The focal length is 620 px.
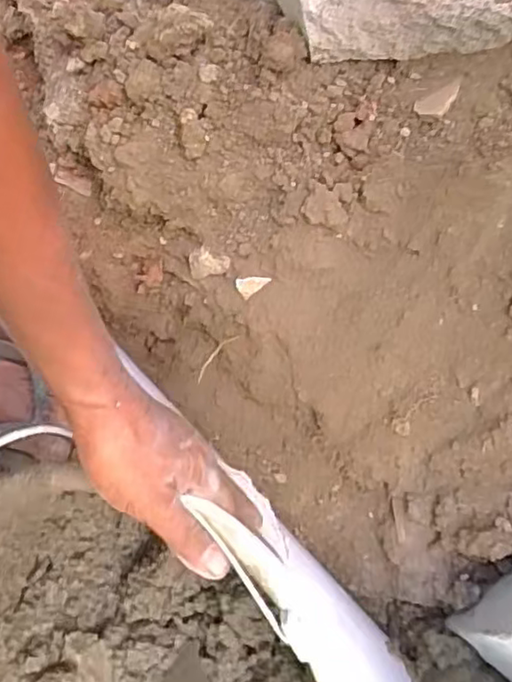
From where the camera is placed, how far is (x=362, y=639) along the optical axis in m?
0.639

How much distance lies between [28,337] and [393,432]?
0.421 metres

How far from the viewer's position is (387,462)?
65.1cm

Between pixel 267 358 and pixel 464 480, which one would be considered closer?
pixel 464 480

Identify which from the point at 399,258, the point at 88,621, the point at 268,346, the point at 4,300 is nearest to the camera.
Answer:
the point at 4,300

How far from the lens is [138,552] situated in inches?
22.73

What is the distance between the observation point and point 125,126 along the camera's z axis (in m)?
0.603

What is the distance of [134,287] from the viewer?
27.82 inches

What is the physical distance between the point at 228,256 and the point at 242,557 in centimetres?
33.0

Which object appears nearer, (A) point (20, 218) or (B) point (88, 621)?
(A) point (20, 218)

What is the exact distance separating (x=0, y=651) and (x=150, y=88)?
494 mm

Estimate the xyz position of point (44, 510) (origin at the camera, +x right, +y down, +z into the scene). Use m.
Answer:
(-0.170, 0.131, 0.507)

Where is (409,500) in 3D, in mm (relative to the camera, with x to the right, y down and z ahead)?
(142, 144, 644)

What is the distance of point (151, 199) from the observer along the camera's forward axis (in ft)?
2.073

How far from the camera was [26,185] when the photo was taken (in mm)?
256

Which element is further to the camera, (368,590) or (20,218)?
(368,590)

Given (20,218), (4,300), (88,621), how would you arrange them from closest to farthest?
(20,218)
(4,300)
(88,621)

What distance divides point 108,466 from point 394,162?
1.231ft

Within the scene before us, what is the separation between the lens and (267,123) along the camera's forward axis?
581 mm

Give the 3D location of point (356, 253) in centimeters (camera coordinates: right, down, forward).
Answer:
(9.6, -8.8, 60.9)

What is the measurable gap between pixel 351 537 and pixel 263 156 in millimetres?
402

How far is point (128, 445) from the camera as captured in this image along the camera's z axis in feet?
1.165

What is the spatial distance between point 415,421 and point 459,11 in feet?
1.213
